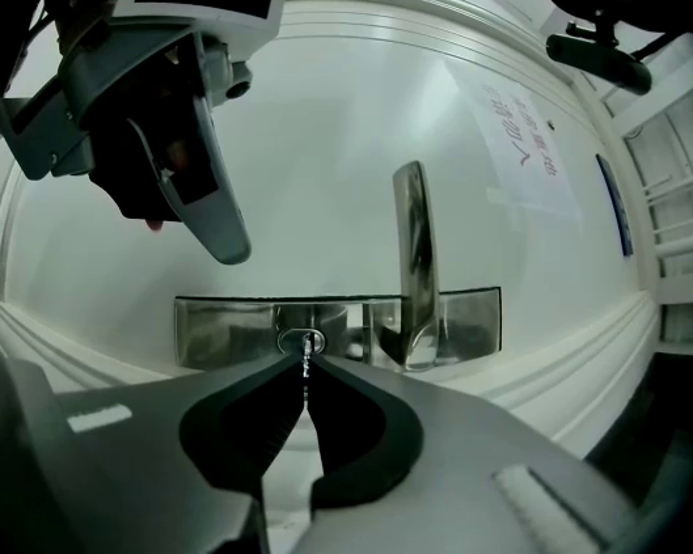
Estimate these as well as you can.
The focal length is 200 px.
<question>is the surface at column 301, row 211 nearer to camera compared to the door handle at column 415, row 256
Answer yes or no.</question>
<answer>no</answer>
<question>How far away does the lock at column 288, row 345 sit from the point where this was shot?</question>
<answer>6.2 inches</answer>
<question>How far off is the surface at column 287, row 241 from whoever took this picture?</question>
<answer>6.8 inches</answer>
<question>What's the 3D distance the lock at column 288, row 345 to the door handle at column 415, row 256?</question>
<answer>4.7 inches</answer>
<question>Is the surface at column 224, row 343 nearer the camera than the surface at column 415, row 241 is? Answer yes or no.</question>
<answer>no</answer>
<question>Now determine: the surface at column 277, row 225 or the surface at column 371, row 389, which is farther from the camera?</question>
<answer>the surface at column 277, row 225</answer>
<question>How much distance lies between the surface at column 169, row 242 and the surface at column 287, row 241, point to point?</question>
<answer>5.1 inches</answer>
